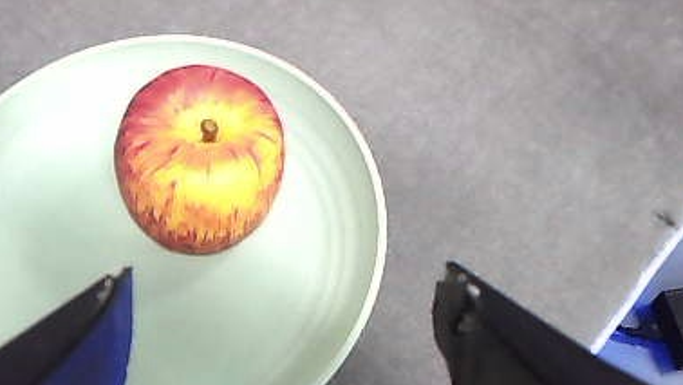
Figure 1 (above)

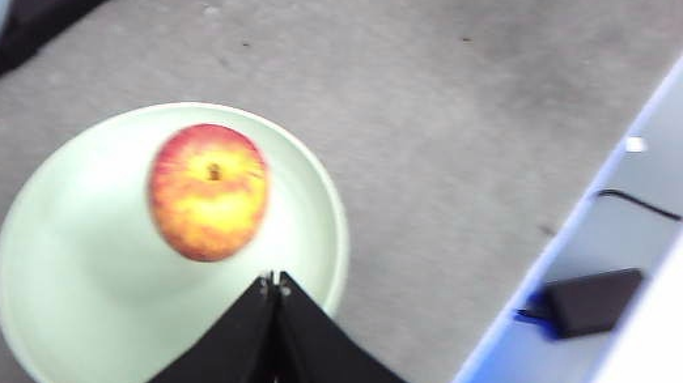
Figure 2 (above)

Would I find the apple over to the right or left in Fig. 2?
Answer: Left.
